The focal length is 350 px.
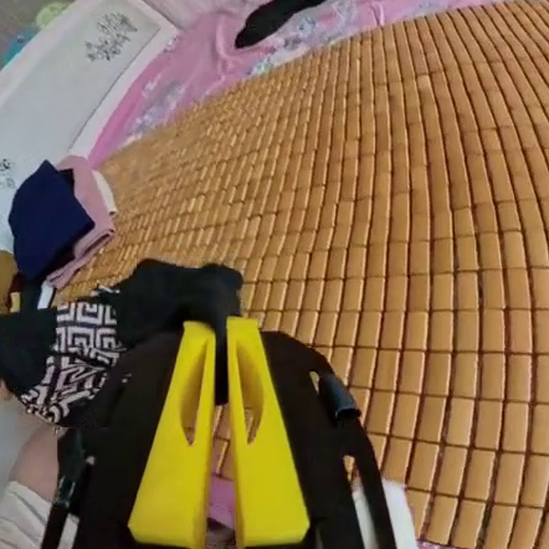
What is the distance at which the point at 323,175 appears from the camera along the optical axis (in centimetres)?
46.3

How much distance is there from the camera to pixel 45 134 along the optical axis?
1.05m

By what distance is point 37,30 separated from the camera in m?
1.05

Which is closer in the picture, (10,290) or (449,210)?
(449,210)

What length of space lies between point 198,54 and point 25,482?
52.46 inches

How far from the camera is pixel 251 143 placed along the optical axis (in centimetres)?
59.8

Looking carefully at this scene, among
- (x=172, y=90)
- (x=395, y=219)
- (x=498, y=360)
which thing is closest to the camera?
(x=498, y=360)

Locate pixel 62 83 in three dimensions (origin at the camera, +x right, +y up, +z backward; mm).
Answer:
(-801, 793, -1109)

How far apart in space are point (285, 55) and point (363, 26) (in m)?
0.19

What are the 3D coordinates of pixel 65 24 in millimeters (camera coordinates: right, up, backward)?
(-841, 1130, -1118)

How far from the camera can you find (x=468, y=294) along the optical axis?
28.9 cm

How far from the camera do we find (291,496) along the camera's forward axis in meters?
0.06

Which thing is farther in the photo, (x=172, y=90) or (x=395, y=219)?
(x=172, y=90)

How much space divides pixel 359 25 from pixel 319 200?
48.8 cm

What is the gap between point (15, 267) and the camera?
69.2 centimetres

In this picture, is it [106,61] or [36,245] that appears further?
[106,61]

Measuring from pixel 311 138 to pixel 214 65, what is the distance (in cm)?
64.3

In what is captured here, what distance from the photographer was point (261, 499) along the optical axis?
0.191 feet

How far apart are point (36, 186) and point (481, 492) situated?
101.5cm

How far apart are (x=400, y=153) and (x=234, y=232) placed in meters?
0.25

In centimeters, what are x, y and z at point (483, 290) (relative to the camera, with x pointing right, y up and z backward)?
(18.8, -0.9, -28.4)

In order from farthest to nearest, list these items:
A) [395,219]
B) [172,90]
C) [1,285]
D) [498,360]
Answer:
[172,90]
[1,285]
[395,219]
[498,360]

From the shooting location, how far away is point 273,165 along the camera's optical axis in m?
0.53
